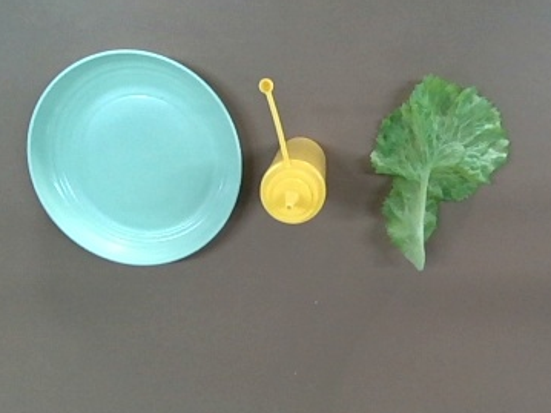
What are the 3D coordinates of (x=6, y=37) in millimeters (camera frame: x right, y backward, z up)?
(-246, -576, 155)

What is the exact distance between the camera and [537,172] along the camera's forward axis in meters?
0.55

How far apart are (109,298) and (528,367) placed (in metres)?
0.44

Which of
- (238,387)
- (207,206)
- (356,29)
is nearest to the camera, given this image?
(356,29)

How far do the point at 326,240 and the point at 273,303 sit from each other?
0.280 ft

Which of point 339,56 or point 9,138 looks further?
point 9,138

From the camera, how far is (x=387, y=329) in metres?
0.60

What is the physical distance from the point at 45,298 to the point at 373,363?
345 mm

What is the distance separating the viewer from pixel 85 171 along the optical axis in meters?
0.59

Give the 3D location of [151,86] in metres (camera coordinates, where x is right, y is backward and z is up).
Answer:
(-0.112, -0.561, 0.109)

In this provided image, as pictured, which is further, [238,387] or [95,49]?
[238,387]

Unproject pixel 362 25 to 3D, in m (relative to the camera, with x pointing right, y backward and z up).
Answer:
(0.080, -0.537, 0.163)

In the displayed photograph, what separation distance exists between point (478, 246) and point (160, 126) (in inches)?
12.87

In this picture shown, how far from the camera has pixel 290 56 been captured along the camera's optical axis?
55.0cm

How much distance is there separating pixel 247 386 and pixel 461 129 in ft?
1.12

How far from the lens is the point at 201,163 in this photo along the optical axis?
57.5cm

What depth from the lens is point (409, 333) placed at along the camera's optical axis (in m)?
0.60

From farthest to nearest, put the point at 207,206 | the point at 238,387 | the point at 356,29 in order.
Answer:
the point at 238,387, the point at 207,206, the point at 356,29

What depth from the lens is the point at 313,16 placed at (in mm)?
540

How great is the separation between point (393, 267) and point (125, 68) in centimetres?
31.4

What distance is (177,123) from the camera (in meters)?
0.57

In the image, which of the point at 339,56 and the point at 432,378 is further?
the point at 432,378

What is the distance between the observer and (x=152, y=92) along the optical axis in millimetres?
564
